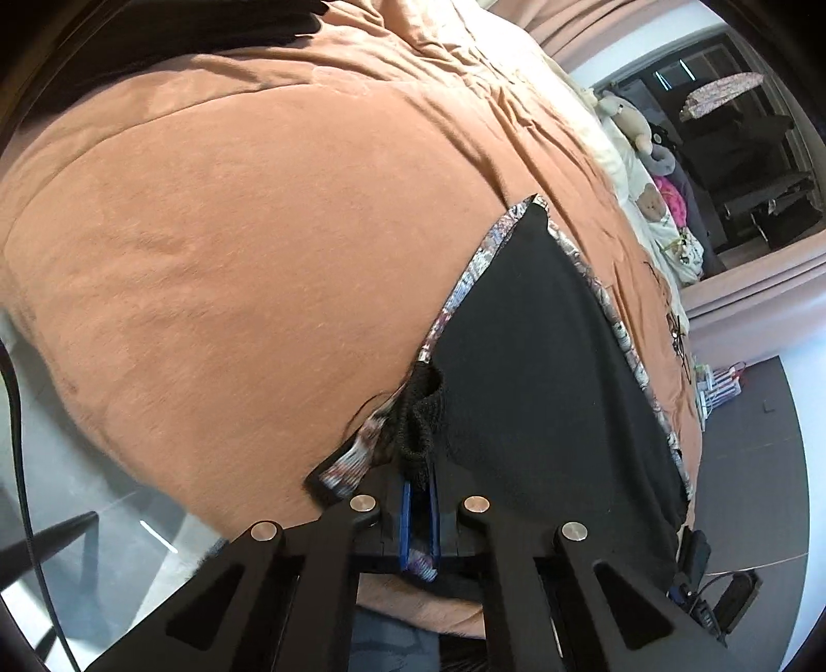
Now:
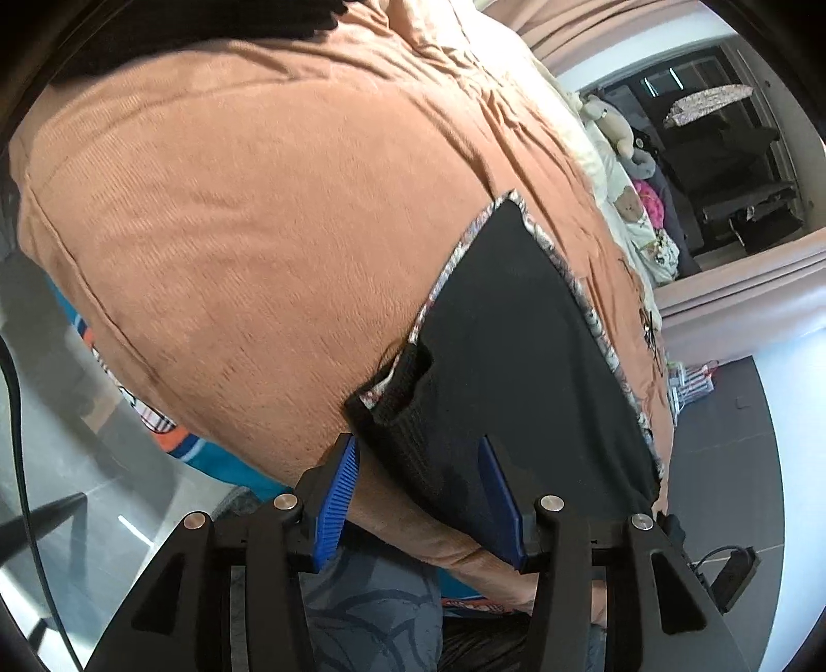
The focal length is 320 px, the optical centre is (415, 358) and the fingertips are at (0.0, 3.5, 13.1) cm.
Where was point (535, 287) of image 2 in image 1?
[559, 298]
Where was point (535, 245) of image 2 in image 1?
[559, 252]
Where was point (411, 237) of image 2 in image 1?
[399, 258]
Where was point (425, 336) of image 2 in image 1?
[436, 354]
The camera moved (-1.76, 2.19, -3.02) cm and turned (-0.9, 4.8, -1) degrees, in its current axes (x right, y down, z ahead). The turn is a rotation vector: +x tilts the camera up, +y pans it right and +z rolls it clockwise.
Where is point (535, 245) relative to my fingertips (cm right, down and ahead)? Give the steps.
In image 1: (559, 252)
Lens distortion: too large to triangulate
Depth by eye ≈ 29.5 cm
Right of the camera ≈ 12.1 cm
Down from the camera ≈ -11.5 cm
Offset = (right, down, depth) - fingertips = (12.1, -11.5, 29.5) - (0.0, 3.5, 13.1) = (12.1, -15.0, 16.4) cm
Between the fingers? no
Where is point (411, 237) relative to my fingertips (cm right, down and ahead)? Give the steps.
In image 1: (399, 258)
Lens distortion: small
With the camera's turn undone = (399, 258) rotated by (0.9, -4.8, 1) degrees = (374, 251)
Parallax in x = 374 - 411 = -37 px
Pixels from centre = 374 - 415 = -41 px
Depth = (focal length * move right - pixels from centre * move ahead) / parallax = (320 * (-1.76) - (-41) * (-3.02)) / (-37) = (-563.2 - 123.82) / (-37) = -687.02 / (-37) = 18.6 cm
Right of the camera ≈ -0.3 cm
Down from the camera ≈ -7.4 cm
Offset = (right, down, depth) - fingertips = (-0.3, -7.4, 18.6) - (0.0, 3.5, 13.1) = (-0.3, -10.9, 5.5) cm
Between the fingers? no
